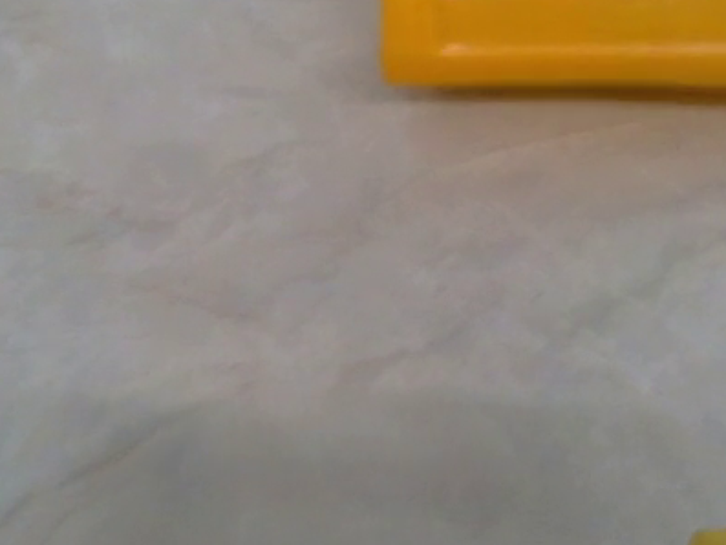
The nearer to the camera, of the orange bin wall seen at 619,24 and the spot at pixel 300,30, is the orange bin wall seen at 619,24.
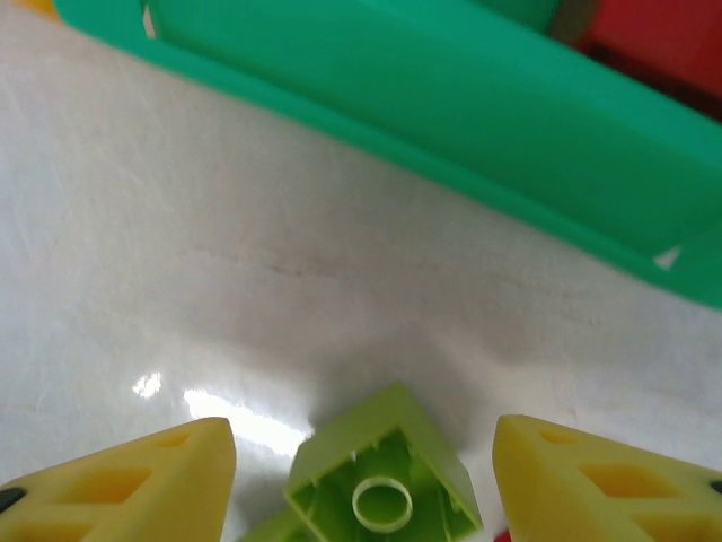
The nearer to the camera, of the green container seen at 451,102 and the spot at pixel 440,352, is the green container seen at 451,102.
